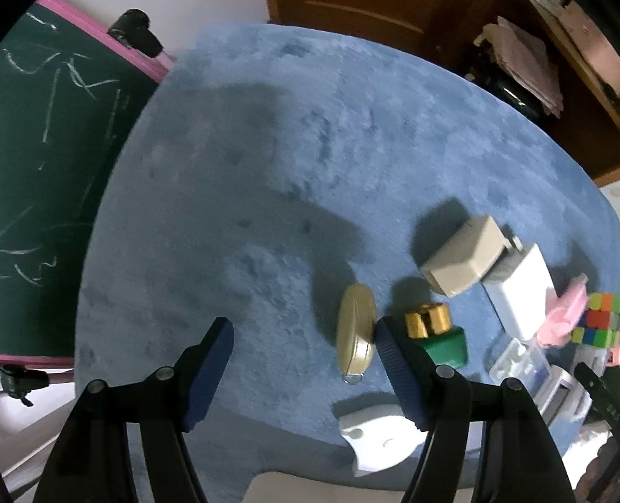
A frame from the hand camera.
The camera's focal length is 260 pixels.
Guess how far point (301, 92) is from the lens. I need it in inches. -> 7.9
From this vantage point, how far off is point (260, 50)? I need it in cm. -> 20.8
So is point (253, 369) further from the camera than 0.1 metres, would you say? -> Yep
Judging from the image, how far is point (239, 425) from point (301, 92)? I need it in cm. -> 30.0
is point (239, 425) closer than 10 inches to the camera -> Yep
